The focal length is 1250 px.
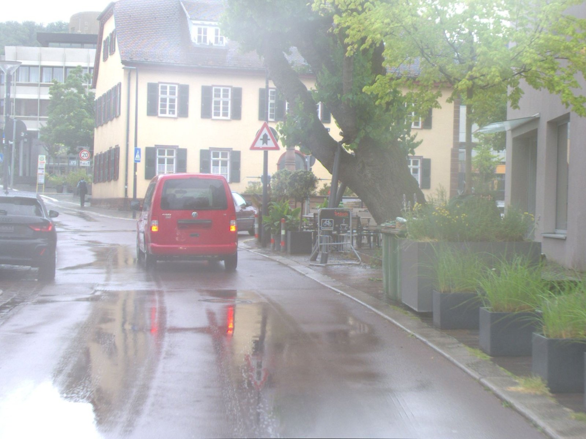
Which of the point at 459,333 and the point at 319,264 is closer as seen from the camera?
the point at 459,333

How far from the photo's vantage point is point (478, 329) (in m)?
13.6

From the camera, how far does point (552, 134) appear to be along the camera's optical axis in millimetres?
26939

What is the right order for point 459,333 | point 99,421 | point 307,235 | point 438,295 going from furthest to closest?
point 307,235, point 438,295, point 459,333, point 99,421

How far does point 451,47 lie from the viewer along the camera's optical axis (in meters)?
16.8

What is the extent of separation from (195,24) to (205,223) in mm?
41426

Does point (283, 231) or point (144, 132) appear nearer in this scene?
point (283, 231)

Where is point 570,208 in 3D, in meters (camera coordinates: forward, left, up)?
(26.45, -5.85, 0.23)

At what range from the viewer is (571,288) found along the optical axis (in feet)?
31.1

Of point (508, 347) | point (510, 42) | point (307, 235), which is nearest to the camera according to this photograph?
point (508, 347)

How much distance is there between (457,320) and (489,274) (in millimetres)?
672

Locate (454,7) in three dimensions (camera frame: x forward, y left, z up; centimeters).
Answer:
(1479, -191, 249)

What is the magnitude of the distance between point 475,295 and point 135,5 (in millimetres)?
51778

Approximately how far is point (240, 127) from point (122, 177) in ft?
21.8

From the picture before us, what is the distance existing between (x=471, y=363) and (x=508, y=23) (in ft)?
18.5

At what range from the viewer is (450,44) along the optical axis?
16873 mm

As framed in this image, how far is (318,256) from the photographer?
26.4 metres

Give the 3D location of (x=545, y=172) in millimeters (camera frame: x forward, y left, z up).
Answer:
(30754, -6210, 1149)

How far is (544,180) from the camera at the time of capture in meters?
30.8

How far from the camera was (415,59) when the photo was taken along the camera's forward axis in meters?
15.7

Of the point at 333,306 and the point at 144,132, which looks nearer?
the point at 333,306

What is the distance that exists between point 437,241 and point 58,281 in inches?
319

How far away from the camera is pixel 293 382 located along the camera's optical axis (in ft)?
104
